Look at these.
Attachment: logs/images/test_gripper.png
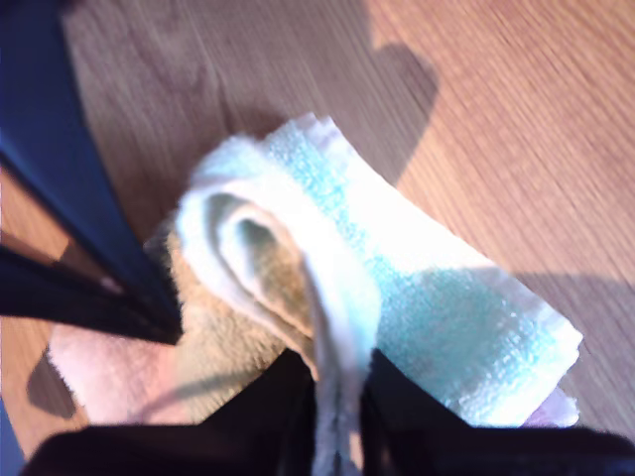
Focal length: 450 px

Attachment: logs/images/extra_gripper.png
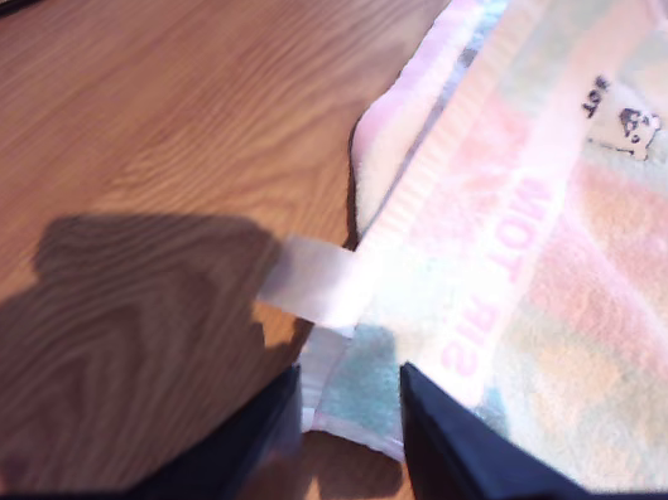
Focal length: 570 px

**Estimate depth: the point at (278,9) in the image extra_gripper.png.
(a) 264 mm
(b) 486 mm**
a

